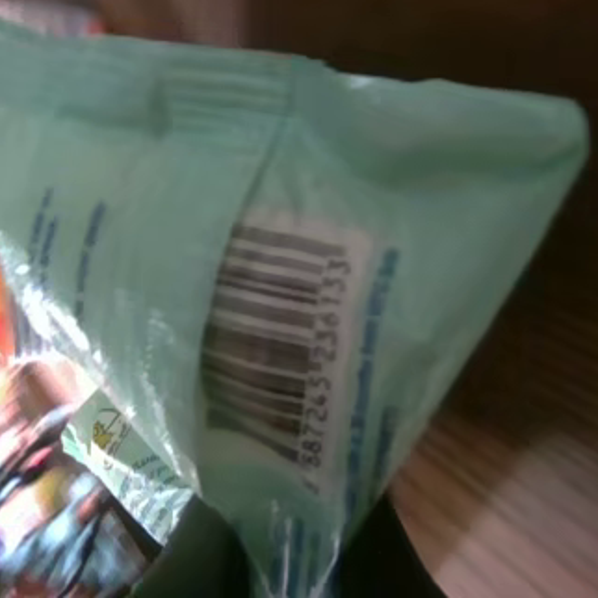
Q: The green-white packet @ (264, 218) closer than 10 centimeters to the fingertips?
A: yep
